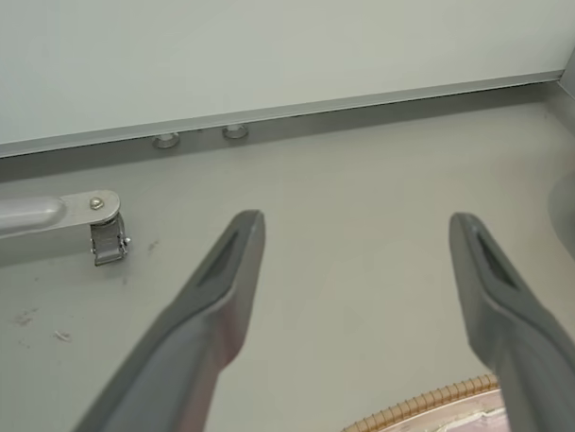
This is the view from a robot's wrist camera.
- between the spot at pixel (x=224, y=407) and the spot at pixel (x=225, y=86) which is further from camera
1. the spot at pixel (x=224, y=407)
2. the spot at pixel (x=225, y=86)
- 2
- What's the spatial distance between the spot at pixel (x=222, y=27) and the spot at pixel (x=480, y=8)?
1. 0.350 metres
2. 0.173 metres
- 1
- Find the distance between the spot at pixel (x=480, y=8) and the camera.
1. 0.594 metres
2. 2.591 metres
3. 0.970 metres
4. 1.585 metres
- 1
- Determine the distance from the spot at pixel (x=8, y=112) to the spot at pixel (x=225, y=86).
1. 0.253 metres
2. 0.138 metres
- 1
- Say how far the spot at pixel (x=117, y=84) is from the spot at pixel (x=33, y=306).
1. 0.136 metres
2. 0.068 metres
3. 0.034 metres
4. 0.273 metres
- 4
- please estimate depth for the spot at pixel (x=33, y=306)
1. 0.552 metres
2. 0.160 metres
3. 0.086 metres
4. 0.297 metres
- 1
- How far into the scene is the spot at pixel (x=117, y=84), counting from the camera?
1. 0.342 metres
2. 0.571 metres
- 2
